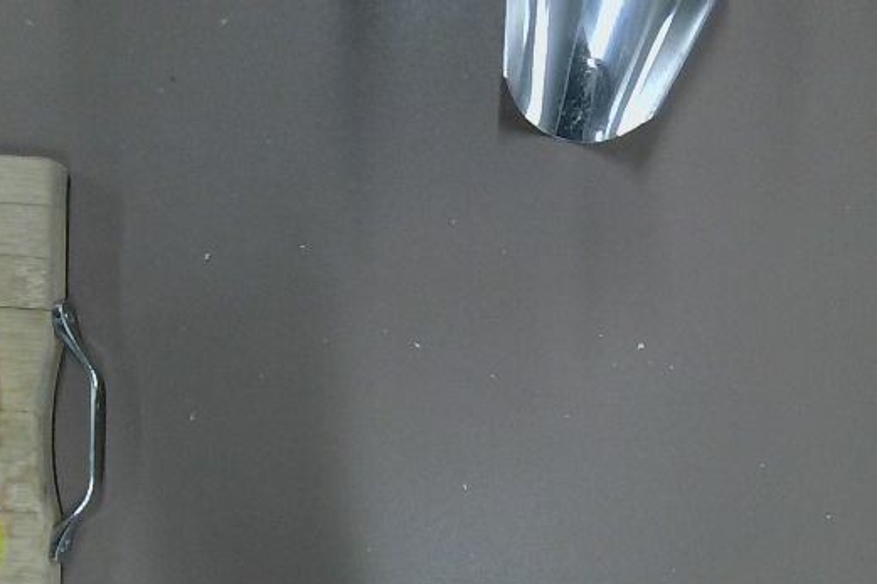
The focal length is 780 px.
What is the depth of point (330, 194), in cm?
35.3
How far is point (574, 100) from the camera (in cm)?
33.5
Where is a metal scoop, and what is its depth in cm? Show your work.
Position in the image: (591, 66)
Endpoints: (504, 71), (679, 71)
Span in pixels = 679 − 504 = 175 px
Real span ≈ 7.4 cm
Depth = focal length × real span ÷ span in pixels = 780 × 7.4 ÷ 175 = 33.0 cm
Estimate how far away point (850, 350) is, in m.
0.36
